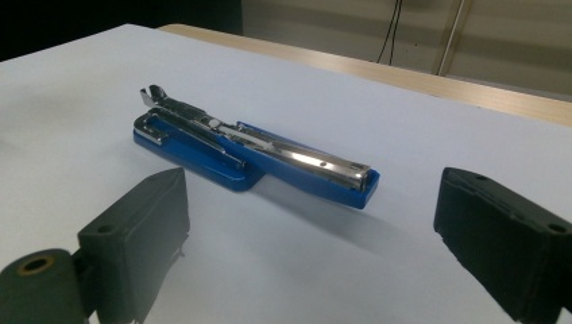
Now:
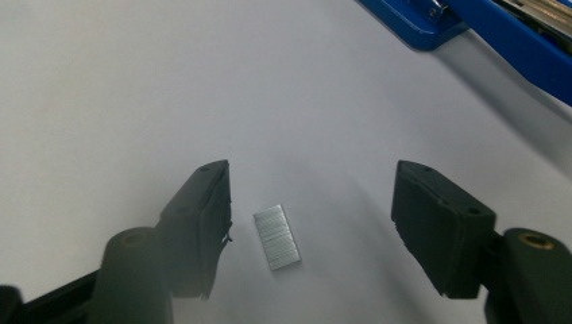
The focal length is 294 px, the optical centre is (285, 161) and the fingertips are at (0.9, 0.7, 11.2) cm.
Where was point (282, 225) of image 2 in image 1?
out of view
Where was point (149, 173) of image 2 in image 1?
out of view
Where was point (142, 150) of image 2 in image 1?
out of view
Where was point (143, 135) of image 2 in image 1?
out of view
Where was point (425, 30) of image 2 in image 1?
[237, 178]
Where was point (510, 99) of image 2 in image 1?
[308, 206]
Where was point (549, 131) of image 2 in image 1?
[338, 220]
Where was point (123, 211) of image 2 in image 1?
out of view
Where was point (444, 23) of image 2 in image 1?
[248, 171]
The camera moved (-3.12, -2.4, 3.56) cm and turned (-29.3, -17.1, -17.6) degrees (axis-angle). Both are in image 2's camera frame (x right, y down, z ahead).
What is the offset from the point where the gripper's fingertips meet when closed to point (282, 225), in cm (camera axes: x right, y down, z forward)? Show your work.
Same point in image 1: out of view, so can't triangulate
Estimated depth ≈ 12.7 cm
Right of the camera = (x − centre x) × depth ÷ focal length = (282 − 285) × 12.7 ÷ 294 = -0.1 cm
Down from the camera = (y − centre y) × depth ÷ focal length = (225 − 161) × 12.7 ÷ 294 = 2.8 cm
Offset = (right, down, depth) − fingertips = (-0.1, 2.8, 12.7) − (0.9, 0.7, 11.2) = (-1.0, 2.1, 1.5) cm
If I closed now, would that point be between the fingertips? no
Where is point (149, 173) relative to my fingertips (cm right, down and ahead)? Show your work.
Same point in image 1: out of view, so can't triangulate
Estimated depth ≈ 14.2 cm
Right of the camera = (x − centre x) × depth ÷ focal length = (149 − 285) × 14.2 ÷ 294 = -6.6 cm
Down from the camera = (y − centre y) × depth ÷ focal length = (173 − 161) × 14.2 ÷ 294 = 0.6 cm
Offset = (right, down, depth) − fingertips = (-6.6, 0.6, 14.2) − (0.9, 0.7, 11.2) = (-7.5, -0.1, 3.0) cm
If I closed now, would that point be between the fingertips? no
